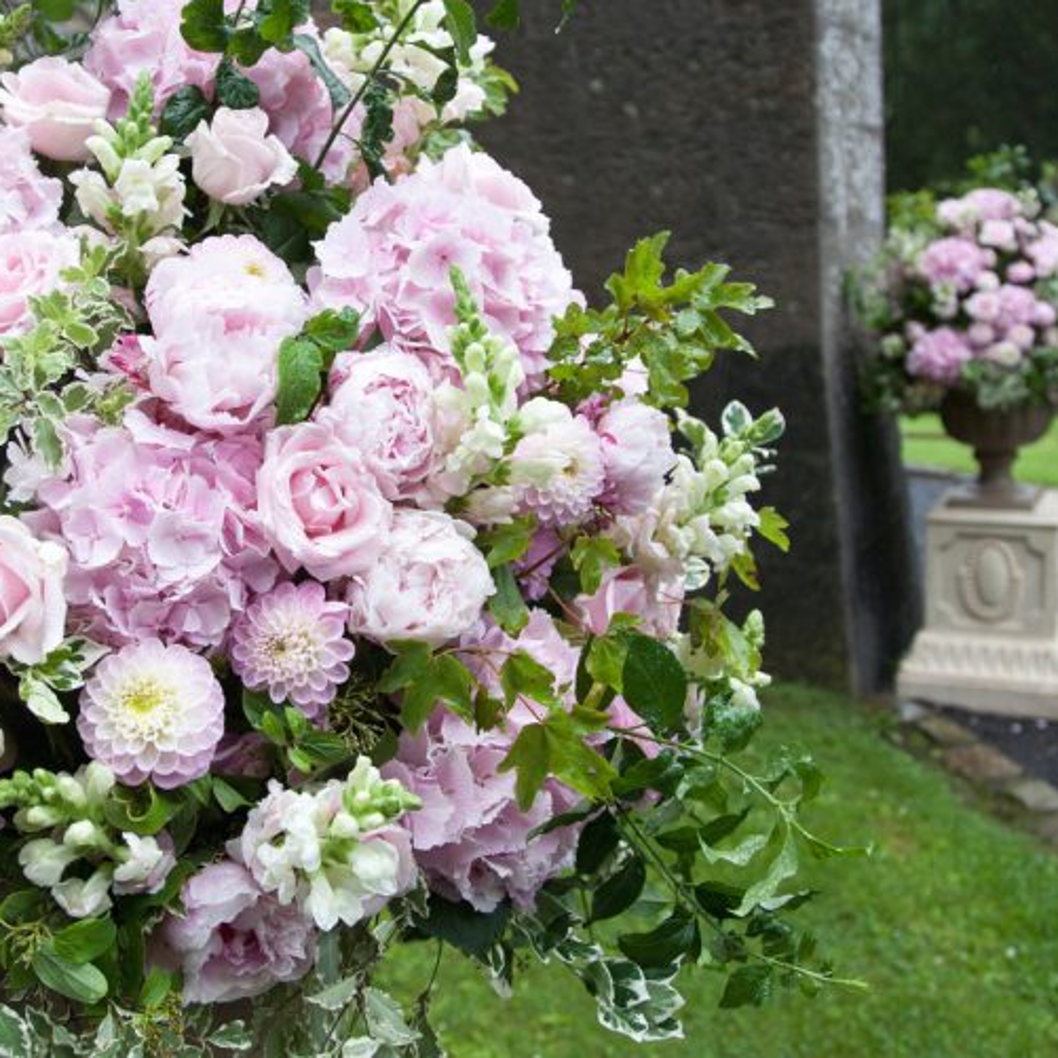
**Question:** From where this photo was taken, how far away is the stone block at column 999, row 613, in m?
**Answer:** Approximately 4.673 m

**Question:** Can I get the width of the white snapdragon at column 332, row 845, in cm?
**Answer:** Approximately 6.9 cm

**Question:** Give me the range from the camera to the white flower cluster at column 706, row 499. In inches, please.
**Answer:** Approximately 48.0 in

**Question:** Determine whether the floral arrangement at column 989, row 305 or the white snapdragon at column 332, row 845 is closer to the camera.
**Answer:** The white snapdragon

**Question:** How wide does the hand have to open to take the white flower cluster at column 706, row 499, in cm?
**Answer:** Approximately 6.1 cm

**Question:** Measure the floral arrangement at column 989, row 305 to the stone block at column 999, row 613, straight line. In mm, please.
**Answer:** Approximately 751 mm

